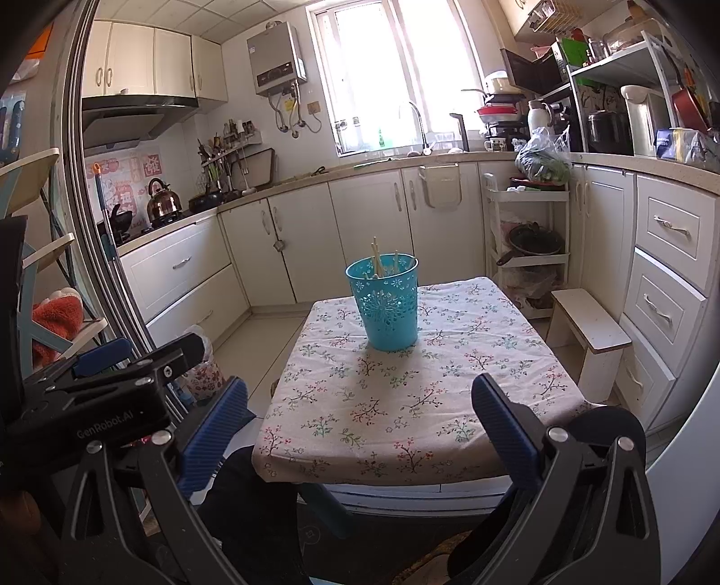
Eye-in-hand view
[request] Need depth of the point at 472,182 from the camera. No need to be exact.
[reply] about 4ft
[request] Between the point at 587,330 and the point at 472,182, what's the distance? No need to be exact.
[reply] about 3ft
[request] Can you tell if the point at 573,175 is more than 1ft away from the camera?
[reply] yes
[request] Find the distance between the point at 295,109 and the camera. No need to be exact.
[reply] about 5ft
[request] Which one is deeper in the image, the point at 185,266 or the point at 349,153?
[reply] the point at 349,153
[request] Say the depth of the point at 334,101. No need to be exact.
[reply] about 5ft
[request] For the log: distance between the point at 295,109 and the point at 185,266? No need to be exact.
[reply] about 4ft
